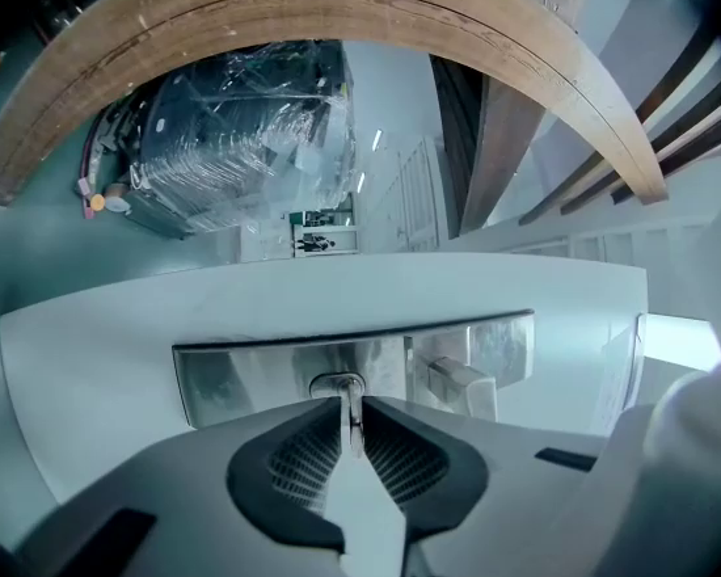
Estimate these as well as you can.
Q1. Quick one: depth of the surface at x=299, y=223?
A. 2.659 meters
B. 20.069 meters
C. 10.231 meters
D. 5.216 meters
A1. D. 5.216 meters

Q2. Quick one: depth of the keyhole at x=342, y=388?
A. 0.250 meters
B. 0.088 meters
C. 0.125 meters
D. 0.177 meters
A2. C. 0.125 meters

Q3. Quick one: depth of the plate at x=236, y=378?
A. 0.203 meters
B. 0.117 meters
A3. B. 0.117 meters

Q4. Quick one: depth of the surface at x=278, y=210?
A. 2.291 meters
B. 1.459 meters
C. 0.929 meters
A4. C. 0.929 meters

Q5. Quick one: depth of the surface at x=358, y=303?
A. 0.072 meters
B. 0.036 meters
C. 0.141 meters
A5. C. 0.141 meters

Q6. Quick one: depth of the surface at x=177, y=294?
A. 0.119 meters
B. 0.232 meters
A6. A. 0.119 meters

